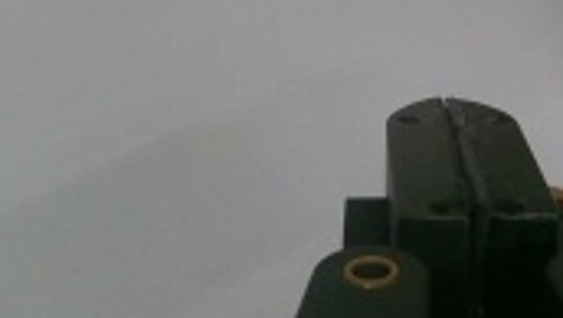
Tell me which of pixel x=116, y=267 and pixel x=459, y=149 sits nearer to the lens.
Answer:
Pixel x=459, y=149 is in front.
Find the depth of pixel x=430, y=172.
Answer:
8.6 centimetres or so.
How much distance separates the camera from pixel x=459, y=201?
Answer:
Looks like 8.0 centimetres.
Give the depth of pixel x=423, y=168 relative to the camera.
Answer:
It's about 8.8 centimetres away.
Tell me how far into the scene pixel x=292, y=50 sits, measured from the camera.
Answer:
That's 16.0 centimetres.
distance camera pixel x=47, y=257
Answer:
14.2 centimetres from the camera.
I need the actual distance from pixel x=459, y=149 to pixel x=47, y=257, not the on-screen one.
Answer:
Roughly 8.6 centimetres.
